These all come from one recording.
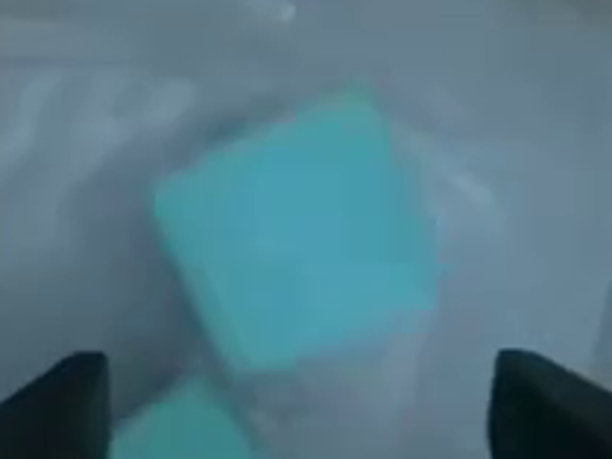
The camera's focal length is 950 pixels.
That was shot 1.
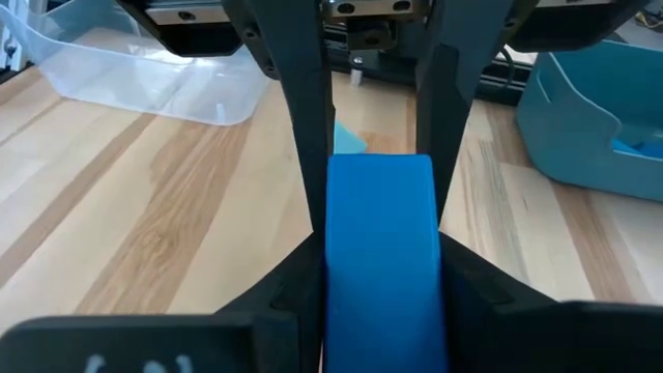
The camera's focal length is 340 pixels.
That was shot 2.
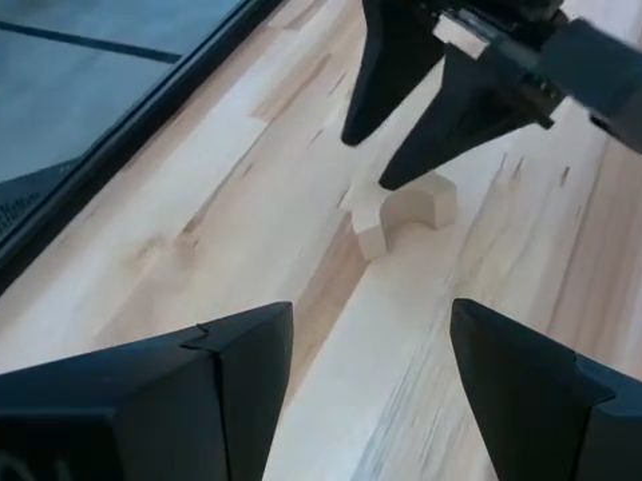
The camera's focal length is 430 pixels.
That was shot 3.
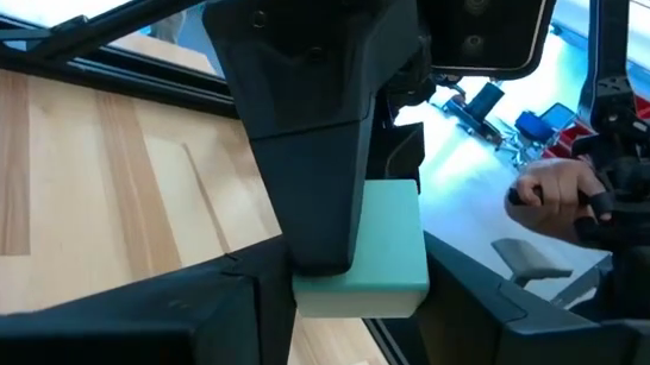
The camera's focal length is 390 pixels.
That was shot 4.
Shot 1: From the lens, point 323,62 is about 16.9 centimeters away.
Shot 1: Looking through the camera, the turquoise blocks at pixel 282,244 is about 13.8 centimeters away.
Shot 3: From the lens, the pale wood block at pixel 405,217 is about 26.3 centimeters away.
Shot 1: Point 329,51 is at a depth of 17.0 centimeters.
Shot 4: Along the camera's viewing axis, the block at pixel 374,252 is 9.2 centimeters out.
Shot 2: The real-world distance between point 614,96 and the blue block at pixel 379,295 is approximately 39.0 centimeters.
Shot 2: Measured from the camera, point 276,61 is 10.6 centimeters away.
